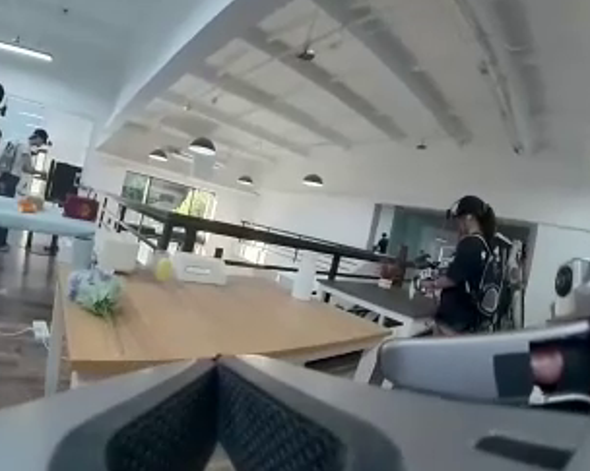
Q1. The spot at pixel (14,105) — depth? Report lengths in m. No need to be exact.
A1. approx. 3.36 m

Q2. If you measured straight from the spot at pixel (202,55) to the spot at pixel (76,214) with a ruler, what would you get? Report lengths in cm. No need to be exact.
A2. approx. 157 cm

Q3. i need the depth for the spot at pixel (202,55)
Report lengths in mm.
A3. approx. 1793 mm

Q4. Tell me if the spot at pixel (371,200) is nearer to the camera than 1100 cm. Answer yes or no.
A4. yes

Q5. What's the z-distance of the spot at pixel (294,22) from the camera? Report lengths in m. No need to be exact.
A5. approx. 3.41 m

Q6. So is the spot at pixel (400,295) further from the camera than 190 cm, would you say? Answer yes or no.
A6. yes

